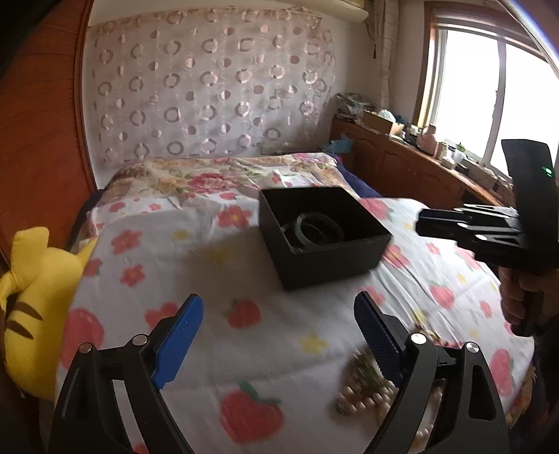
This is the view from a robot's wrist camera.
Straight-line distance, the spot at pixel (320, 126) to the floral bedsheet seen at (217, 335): 2.26 meters.
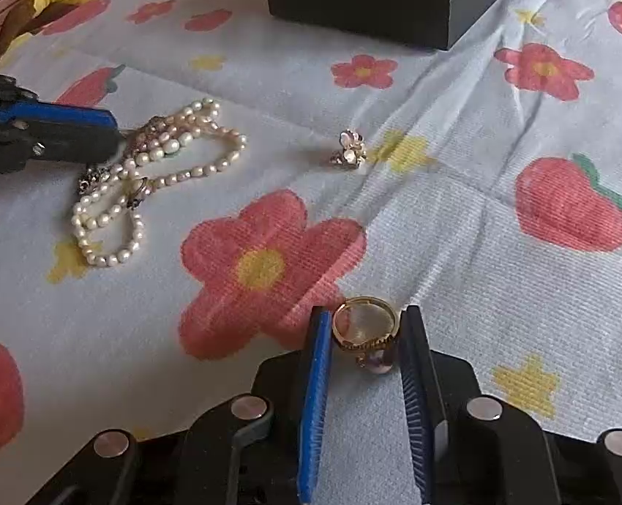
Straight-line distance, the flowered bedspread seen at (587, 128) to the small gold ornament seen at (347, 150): 0.11 meters.
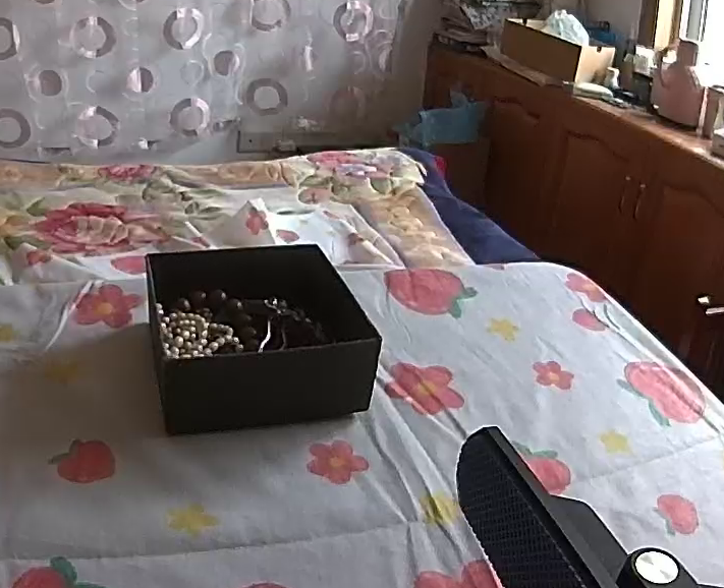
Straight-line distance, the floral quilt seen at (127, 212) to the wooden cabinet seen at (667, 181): 1.30 meters.
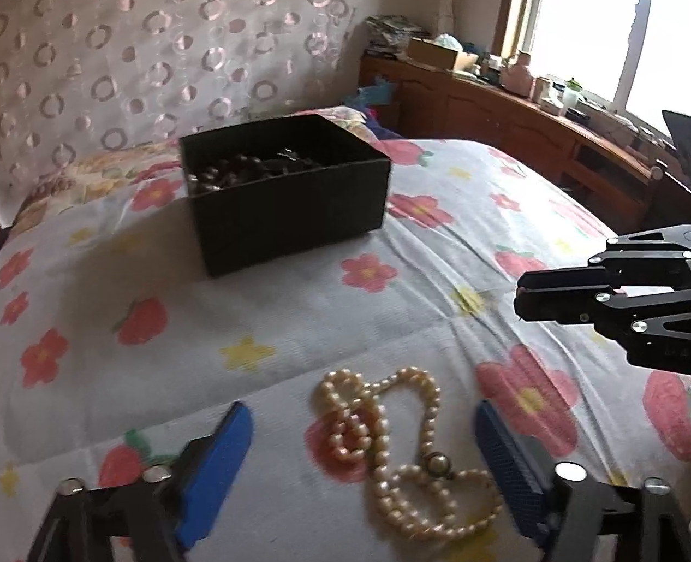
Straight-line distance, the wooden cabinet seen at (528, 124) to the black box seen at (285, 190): 1.41 meters.
